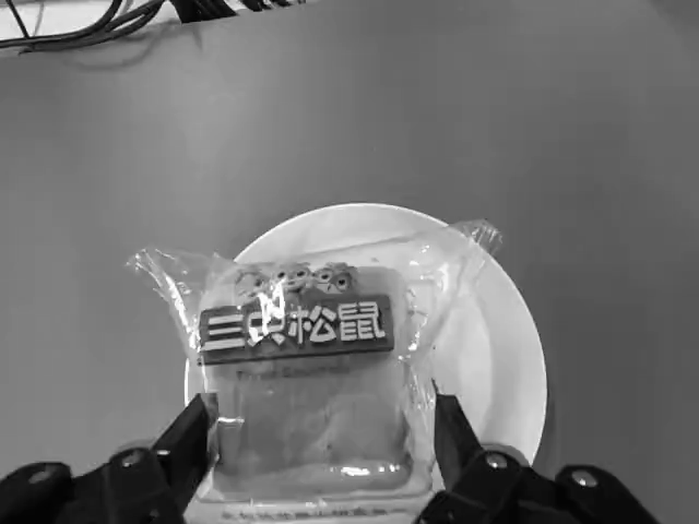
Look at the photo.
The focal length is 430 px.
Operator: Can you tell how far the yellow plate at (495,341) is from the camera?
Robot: The depth is 0.230 m.
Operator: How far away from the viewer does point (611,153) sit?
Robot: Somewhere near 0.250 m.
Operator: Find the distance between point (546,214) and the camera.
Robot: Roughly 0.247 m from the viewpoint.
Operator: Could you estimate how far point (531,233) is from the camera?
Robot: I'd estimate 0.245 m.
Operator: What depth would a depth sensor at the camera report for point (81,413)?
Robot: Around 0.243 m.
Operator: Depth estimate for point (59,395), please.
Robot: 0.245 m, roughly.
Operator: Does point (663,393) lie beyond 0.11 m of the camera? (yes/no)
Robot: Yes.
